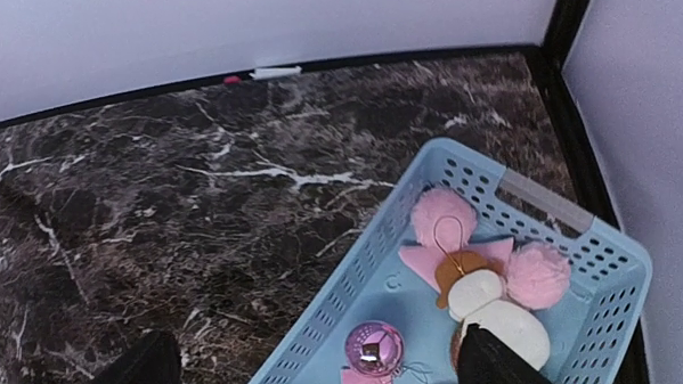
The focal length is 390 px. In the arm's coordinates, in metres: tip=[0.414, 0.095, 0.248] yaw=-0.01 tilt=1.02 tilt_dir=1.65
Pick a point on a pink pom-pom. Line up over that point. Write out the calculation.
Pink pom-pom: at (538, 272)
Where the gripper would land: (355, 369)
Error right in the picture ≈ 0.145 m
Error up in the picture ≈ 0.056 m
Picture right, in the arm's axes = (cos(yaw), sin(yaw)) = (cos(-0.01), sin(-0.01)) = (1.000, -0.010)
Picture up, in the arm's axes = (-sin(yaw), cos(yaw)) = (0.010, 1.000)
Move = error right * picture right + error up * picture up = 0.145 * (1.000, -0.010) + 0.056 * (0.010, 1.000) = (0.146, 0.055) m
Goal = tip + move = (0.414, 0.095) + (0.146, 0.055) = (0.560, 0.150) m
Distance to move = sqrt(0.146^2 + 0.055^2) = 0.156 m
Already lined up (within 0.02 m)? 0.156 >= 0.02, so no
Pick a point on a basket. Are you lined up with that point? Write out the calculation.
Basket: at (592, 324)
Where the gripper would land: (355, 369)
Error right in the picture ≈ 0.200 m
Error up in the picture ≈ 0.009 m
Picture right, in the arm's axes = (cos(yaw), sin(yaw)) = (cos(-0.01), sin(-0.01)) = (1.000, -0.010)
Picture up, in the arm's axes = (-sin(yaw), cos(yaw)) = (0.010, 1.000)
Move = error right * picture right + error up * picture up = 0.200 * (1.000, -0.010) + 0.009 * (0.010, 1.000) = (0.200, 0.007) m
Goal = tip + move = (0.414, 0.095) + (0.200, 0.007) = (0.614, 0.102) m
Distance to move = sqrt(0.200^2 + 0.007^2) = 0.200 m
Lined up (within 0.02 m)? 0.200 >= 0.02, so no
